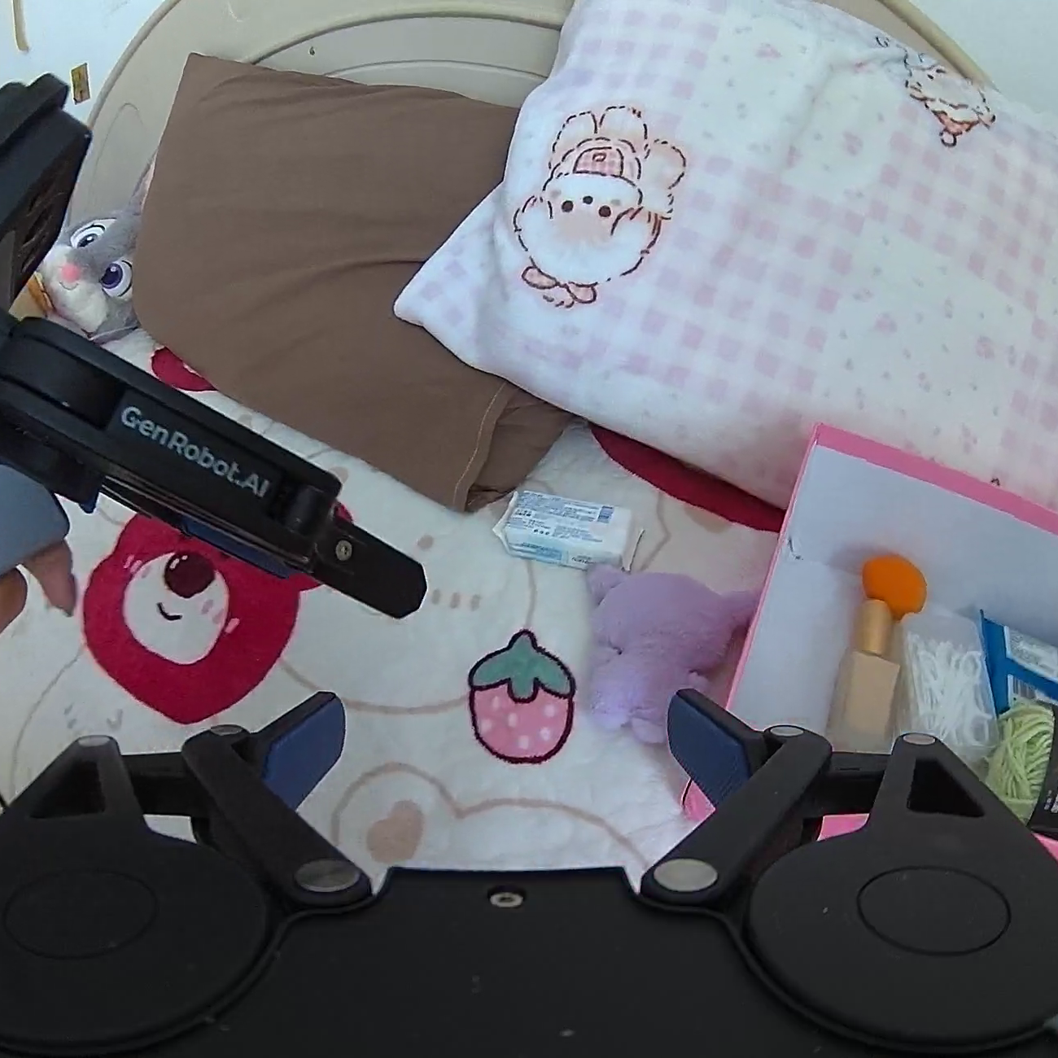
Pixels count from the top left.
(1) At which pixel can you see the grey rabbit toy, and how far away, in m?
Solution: [100, 268], 0.619 m
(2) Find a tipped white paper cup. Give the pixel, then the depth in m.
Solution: Tipped white paper cup not visible
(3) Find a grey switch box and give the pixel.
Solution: Not visible
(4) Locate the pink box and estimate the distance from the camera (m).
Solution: [828, 480], 0.326 m
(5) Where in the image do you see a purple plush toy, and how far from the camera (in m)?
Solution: [662, 639], 0.315 m
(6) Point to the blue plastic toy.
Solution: Can't see any blue plastic toy
